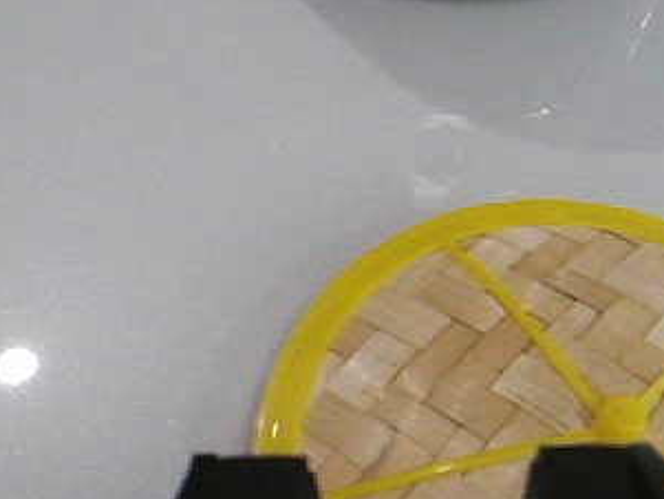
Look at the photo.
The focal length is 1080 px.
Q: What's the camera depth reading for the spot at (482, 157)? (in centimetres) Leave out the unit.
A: 44.4
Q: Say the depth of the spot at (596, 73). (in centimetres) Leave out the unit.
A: 47.9
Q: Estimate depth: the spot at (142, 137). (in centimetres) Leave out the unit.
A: 43.7
